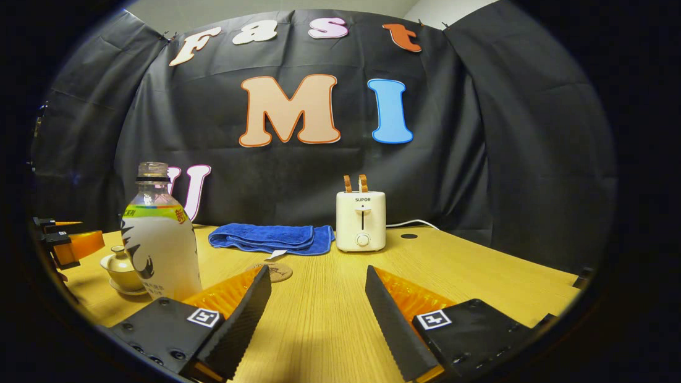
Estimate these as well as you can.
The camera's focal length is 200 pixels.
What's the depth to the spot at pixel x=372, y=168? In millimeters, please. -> Roughly 571 mm.
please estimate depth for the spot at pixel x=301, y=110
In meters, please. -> It's about 0.519 m away.
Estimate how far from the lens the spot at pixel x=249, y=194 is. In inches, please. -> It's roughly 21.9 in from the lens.
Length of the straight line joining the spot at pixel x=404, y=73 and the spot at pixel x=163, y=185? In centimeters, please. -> Straight line: 72.1 cm.
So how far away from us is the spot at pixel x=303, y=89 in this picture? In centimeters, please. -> Roughly 51.4 cm from the viewpoint.
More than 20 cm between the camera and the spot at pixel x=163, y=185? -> Nope
